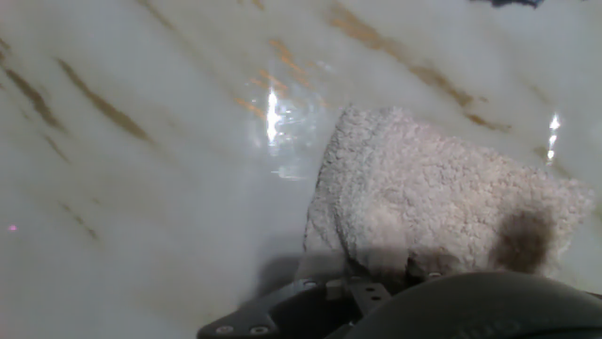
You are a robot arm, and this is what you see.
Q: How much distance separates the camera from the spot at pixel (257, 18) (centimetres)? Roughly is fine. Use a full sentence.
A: The image puts the spot at pixel (257, 18) at a depth of 25 cm.
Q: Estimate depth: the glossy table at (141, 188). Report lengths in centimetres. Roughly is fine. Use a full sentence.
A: Relative to the camera, the glossy table at (141, 188) sits at a depth of 24 cm.
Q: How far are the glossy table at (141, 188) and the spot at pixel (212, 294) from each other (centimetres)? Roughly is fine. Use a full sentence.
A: The straight-line distance between the glossy table at (141, 188) and the spot at pixel (212, 294) is 7 cm.
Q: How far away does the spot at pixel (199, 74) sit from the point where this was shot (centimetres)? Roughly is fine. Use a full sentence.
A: From the lens, the spot at pixel (199, 74) is about 25 cm away.
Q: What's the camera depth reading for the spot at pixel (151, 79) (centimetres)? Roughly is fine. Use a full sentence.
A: The camera depth at the spot at pixel (151, 79) is 25 cm.
